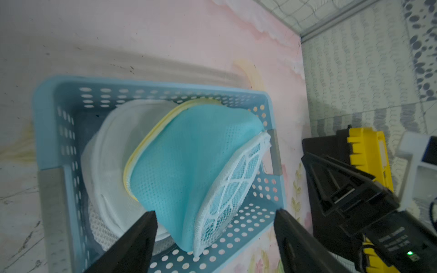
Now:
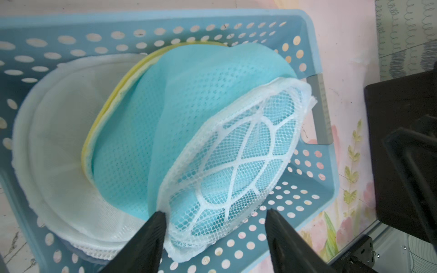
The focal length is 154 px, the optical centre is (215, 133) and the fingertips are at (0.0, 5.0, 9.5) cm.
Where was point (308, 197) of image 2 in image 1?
[267, 213]
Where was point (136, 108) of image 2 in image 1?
[172, 136]
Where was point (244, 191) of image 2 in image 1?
[226, 205]
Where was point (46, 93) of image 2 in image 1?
[115, 119]
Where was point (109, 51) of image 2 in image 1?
[154, 98]
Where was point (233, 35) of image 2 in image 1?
[226, 98]
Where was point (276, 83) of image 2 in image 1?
[261, 134]
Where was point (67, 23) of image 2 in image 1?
[146, 85]
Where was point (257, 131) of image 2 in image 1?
[241, 161]
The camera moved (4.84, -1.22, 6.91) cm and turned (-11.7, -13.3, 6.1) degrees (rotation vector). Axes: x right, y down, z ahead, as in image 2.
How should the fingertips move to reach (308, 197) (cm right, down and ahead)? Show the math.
In image 1: (267, 213)
Lens distortion: small, but non-square pixels can throw off triangulation
Depth by eye ≈ 19.8 cm
Right of the camera ≈ 12.1 cm
Down from the camera ≈ 7.8 cm
Offset = (right, down, depth) − fingertips = (12.1, 7.8, 19.8) − (0.0, 5.0, 9.5) = (12.1, 2.8, 10.3) cm
Between the fingers? no
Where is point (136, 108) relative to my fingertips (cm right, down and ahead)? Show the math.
In image 1: (172, 136)
Lens distortion: small
With the camera's turn undone = (172, 136) rotated by (11.7, 13.3, -6.1) degrees = (207, 107)
Shift in x = 207 − 136 = 71 px
Pixels from centre = 207 − 215 = -8 px
Depth = (focal length × move right − pixels from centre × move ahead) ÷ shift = (154 × 4.84 − (-8) × 6.91) ÷ 71 = (745.36 − (-55.28)) ÷ 71 = 800.64 ÷ 71 = 11.3 cm
Right of the camera = (x − centre x) × depth ÷ focal length = (136 − 215) × 11.3 ÷ 154 = -5.8 cm
Down from the camera = (y − centre y) × depth ÷ focal length = (108 − 133) × 11.3 ÷ 154 = -1.8 cm
Offset = (right, down, depth) − fingertips = (-5.8, -1.8, 11.3) − (0.0, 5.0, 9.5) = (-5.8, -6.8, 1.8) cm
Between the fingers? no
